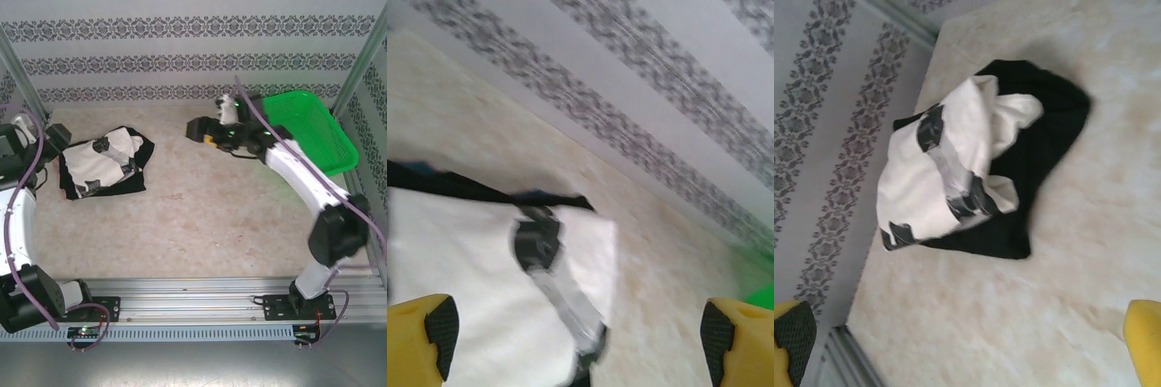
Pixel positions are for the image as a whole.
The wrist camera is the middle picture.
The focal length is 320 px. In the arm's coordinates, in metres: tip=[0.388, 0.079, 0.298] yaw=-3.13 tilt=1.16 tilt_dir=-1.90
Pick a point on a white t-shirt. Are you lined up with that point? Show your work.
White t-shirt: at (470, 275)
Spot straight below the gripper: (388, 371)
Offset right in the image ≈ 0.023 m
Offset up in the image ≈ 0.066 m
Image right, in the arm's axes = (cos(yaw), sin(yaw)) = (cos(-3.13), sin(-3.13)) = (-1.000, -0.012)
Image up, in the arm's axes = (-sin(yaw), cos(yaw)) = (0.012, -1.000)
Move = offset right * image right + offset up * image up = 0.023 * (-1.000, -0.012) + 0.066 * (0.012, -1.000) = (-0.022, -0.066) m
Target = tip + move = (0.388, 0.079) + (-0.022, -0.066) = (0.366, 0.013) m
Length of the move = sqrt((-0.022)^2 + (-0.066)^2) = 0.070 m
Lined up (within 0.02 m)? 0.070 >= 0.02, so no
